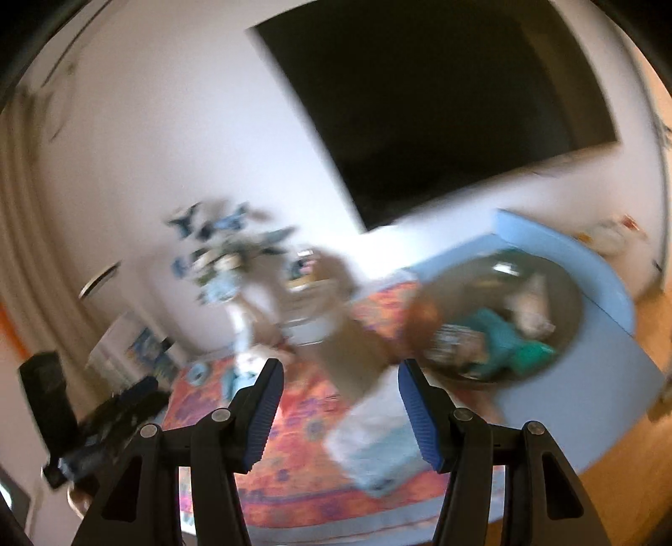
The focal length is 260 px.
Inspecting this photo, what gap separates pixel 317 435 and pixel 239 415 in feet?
1.07

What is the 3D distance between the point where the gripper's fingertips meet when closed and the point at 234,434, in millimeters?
71

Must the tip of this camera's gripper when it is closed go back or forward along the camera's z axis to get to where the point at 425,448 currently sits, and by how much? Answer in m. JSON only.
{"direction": "back", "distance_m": 0.059}

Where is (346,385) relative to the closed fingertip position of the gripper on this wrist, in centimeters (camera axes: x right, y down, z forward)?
(0.7, 6.5, 15.7)

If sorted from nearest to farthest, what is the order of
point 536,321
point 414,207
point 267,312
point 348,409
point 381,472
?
point 381,472 → point 536,321 → point 348,409 → point 414,207 → point 267,312

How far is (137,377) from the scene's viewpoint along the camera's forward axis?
0.62m

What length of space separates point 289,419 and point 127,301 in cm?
72.8

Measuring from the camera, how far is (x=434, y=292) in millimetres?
418

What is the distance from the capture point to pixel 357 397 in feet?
0.96

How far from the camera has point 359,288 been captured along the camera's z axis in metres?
0.68

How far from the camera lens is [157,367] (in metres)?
0.70

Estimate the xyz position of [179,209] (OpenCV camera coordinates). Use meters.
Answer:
(-0.383, -0.211, 0.513)

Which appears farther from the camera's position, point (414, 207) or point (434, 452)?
point (414, 207)

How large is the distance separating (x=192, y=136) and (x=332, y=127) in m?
0.37

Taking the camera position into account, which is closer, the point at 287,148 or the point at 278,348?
the point at 287,148

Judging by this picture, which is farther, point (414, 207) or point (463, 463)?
point (414, 207)

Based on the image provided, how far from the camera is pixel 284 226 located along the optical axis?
2.003 ft

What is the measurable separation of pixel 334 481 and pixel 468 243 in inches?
24.18

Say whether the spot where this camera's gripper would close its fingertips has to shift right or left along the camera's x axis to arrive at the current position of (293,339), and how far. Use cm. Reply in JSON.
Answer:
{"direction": "left", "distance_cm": 4.7}

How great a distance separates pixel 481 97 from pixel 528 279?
15.51 inches

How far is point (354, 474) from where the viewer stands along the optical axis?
21.8 cm

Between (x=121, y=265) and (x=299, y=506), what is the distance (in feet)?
2.68

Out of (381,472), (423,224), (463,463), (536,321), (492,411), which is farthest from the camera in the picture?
(423,224)

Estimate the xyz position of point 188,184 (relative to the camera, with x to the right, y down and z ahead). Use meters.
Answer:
(-0.391, -0.294, 0.546)

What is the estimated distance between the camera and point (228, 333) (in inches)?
30.20

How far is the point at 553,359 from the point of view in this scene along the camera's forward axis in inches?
8.27

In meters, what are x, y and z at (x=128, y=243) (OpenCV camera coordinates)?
(-0.667, -0.172, 0.608)
